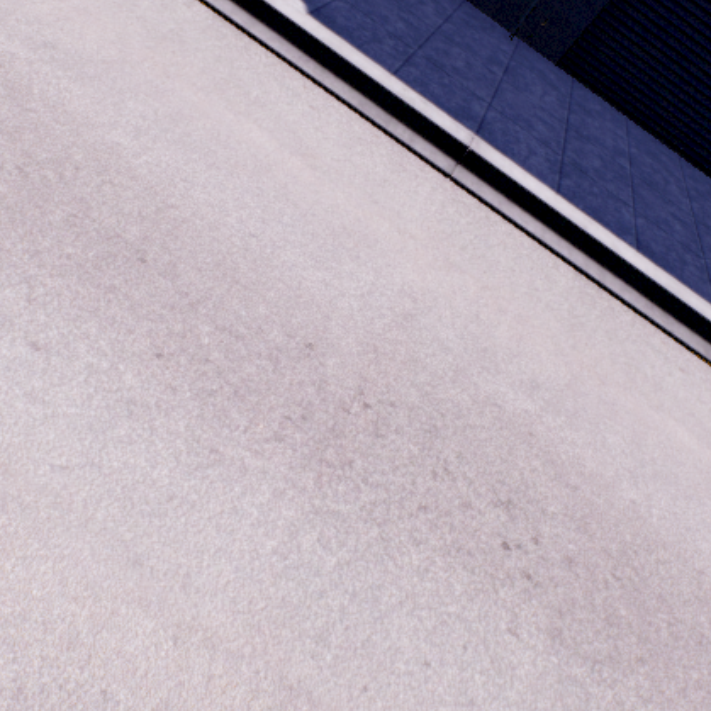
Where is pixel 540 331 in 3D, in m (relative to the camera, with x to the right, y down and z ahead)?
(1.78, -0.26, 5.39)

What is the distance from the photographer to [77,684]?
7.62 feet

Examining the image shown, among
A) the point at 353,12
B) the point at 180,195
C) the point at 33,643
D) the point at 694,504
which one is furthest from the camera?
the point at 353,12

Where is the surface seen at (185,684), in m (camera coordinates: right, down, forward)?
(-0.76, 1.44, 2.52)

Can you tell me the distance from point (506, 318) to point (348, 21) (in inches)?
175

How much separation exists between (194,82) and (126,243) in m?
2.23

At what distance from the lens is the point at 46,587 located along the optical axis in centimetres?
242

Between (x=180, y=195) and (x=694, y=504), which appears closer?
(x=180, y=195)

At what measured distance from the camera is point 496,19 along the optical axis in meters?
9.70

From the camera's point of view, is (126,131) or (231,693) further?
(126,131)

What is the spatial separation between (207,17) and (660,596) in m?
6.76

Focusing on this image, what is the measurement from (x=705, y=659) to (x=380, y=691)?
2654mm

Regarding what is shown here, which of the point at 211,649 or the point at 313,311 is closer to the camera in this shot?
the point at 211,649

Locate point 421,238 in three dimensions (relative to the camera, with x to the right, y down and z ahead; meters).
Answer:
(0.63, -1.16, 5.26)

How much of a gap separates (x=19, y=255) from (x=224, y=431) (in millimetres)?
1631

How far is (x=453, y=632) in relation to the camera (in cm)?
331

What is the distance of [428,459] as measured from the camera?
12.7 feet

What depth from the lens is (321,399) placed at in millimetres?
3677

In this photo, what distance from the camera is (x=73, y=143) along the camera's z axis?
3.74m

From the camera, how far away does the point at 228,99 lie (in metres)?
4.93

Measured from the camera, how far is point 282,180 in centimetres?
468

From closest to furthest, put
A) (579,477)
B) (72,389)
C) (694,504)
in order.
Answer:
(72,389) < (579,477) < (694,504)

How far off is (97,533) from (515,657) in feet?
8.11
